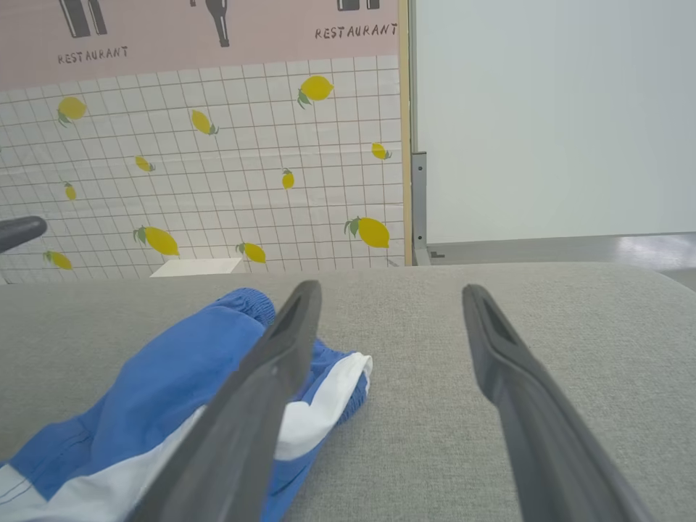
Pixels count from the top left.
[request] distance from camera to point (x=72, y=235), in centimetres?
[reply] 103.5
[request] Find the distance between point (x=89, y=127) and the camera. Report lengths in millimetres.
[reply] 885
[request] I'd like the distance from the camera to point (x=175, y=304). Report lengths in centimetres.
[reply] 41.2
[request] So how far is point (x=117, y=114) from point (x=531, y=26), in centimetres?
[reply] 99.6
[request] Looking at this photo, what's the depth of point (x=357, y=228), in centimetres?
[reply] 93.2
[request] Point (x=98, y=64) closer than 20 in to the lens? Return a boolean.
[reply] false
